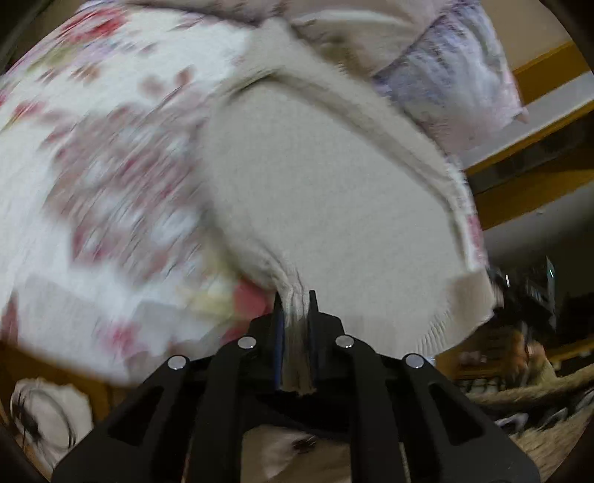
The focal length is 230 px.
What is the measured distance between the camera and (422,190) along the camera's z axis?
28.2cm

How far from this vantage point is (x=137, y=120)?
107 mm

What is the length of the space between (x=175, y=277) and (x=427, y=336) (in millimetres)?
233

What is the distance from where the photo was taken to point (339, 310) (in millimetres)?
151

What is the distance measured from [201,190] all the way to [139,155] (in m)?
0.047

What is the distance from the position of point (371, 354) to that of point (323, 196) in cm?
12.9

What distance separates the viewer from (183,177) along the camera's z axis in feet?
0.388

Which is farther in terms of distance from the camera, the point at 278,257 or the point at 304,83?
the point at 304,83

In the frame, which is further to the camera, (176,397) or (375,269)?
(375,269)

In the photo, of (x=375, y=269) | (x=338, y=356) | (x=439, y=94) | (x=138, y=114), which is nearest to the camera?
(x=338, y=356)

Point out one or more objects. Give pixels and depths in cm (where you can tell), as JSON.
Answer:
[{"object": "blurry flower-print sheet", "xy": [93, 156]}, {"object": "beige cloth", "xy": [327, 193], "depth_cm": 17.7}, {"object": "lilac pillow", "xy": [460, 63]}]

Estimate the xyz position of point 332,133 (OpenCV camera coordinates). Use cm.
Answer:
(3.7, -11.3, 20.8)

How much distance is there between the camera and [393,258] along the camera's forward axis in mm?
197

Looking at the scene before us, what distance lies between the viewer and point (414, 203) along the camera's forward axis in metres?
0.255

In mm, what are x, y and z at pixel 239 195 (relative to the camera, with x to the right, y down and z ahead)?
(-34, -31, 136)

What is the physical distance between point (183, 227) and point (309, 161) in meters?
0.114

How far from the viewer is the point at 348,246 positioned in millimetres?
172

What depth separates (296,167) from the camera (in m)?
0.169
